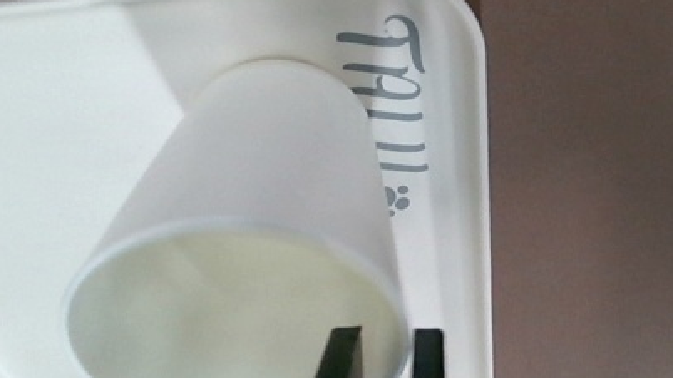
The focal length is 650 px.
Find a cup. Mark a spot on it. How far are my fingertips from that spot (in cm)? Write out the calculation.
Where the fingertips would meet: pixel (386, 363), depth ≈ 16.4 cm
Cup: pixel (203, 335), depth ≈ 16.2 cm
Forward = object depth - fingertip depth = 16.2 - 16.4 = -0.2 cm
Right of the fingertips ≈ -4.6 cm
Down from the fingertips ≈ -0.8 cm
Straight-line distance = √(forward² + right² + down²) = √((-0.2)² + (-4.6)² + (-0.8)²) = 4.7 cm
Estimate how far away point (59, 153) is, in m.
0.21
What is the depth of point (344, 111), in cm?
18.2
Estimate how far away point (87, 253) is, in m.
0.24
